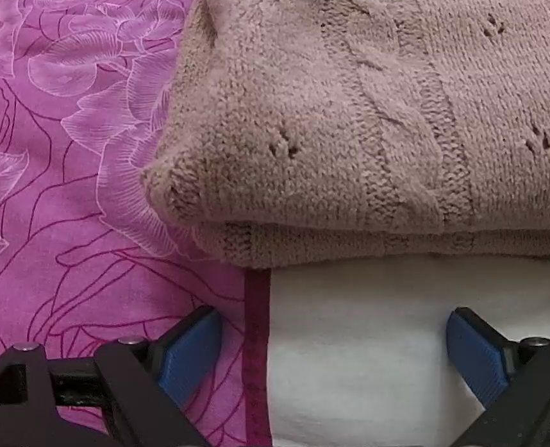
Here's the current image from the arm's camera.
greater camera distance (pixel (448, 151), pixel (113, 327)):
pixel (113, 327)
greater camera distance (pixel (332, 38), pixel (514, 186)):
pixel (332, 38)
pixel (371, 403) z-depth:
0.140 m
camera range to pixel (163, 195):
0.130 m
